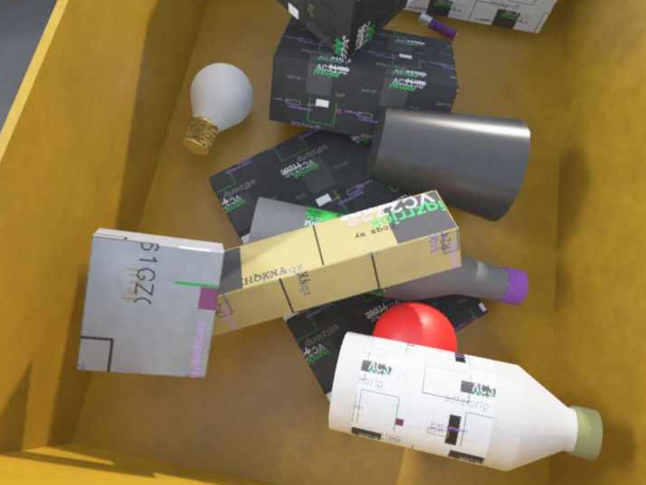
How far does the spot at (40, 47) lie from the point of view of this shot (centimeters)? Use a full sentence.
The estimated depth of the spot at (40, 47) from the camera is 28.5 cm.
need distance the battery @ (438, 26) to the bottle @ (454, 405)
Give it in centimeters. Use a full sentence.
The battery @ (438, 26) and the bottle @ (454, 405) sit about 41.2 cm from each other.
Is it the box @ (336, 261) or the battery @ (438, 26) that's closer to the camera? Use a full sentence.
Measured from the camera, the closer of the box @ (336, 261) and the battery @ (438, 26) is the box.
